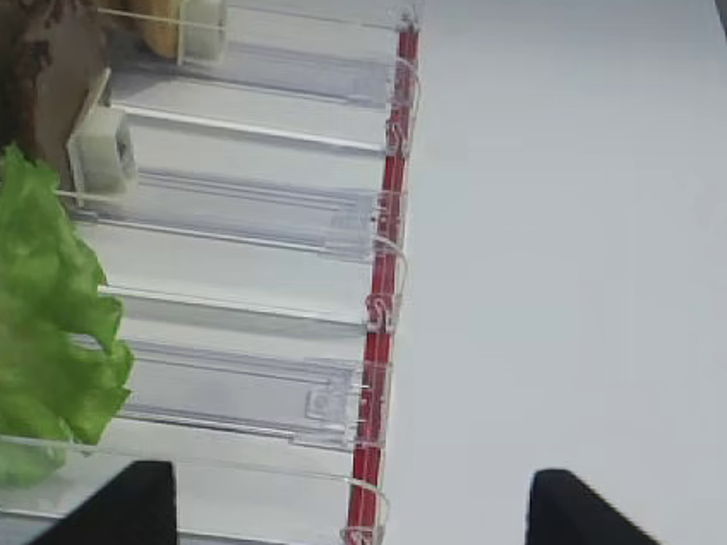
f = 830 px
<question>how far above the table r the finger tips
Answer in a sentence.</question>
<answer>I'd estimate 17.4 centimetres.</answer>
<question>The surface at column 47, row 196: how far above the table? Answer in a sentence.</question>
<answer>It's 9.6 centimetres up.</answer>
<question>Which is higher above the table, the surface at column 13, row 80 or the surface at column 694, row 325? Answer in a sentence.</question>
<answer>It's the surface at column 13, row 80.</answer>
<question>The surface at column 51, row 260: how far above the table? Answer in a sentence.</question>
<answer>Its height is 8.3 centimetres.</answer>
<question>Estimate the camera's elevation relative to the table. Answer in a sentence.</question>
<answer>The camera is at 28.7 centimetres.</answer>
